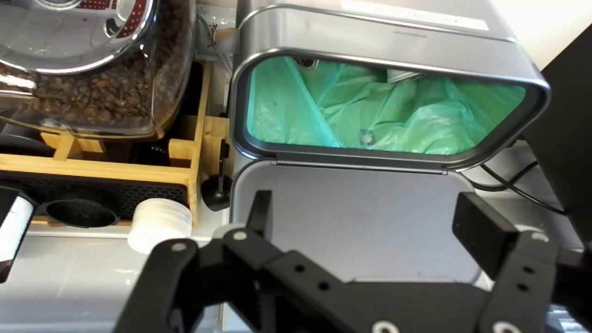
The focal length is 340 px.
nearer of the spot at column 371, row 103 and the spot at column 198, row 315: the spot at column 198, row 315
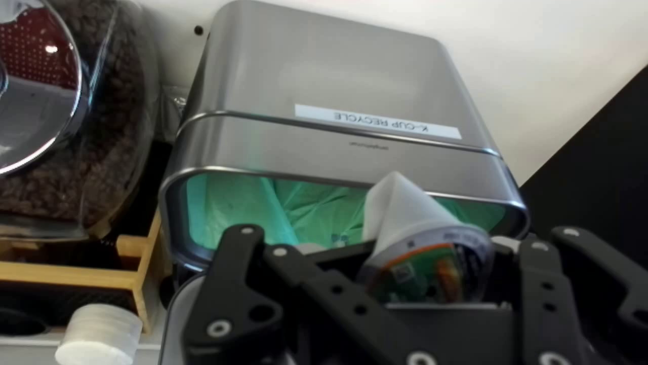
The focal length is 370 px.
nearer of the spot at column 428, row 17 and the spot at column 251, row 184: the spot at column 251, row 184
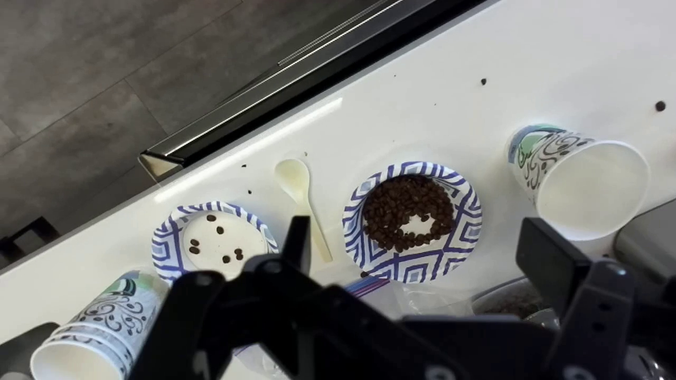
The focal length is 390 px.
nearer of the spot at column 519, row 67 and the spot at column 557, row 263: the spot at column 557, row 263
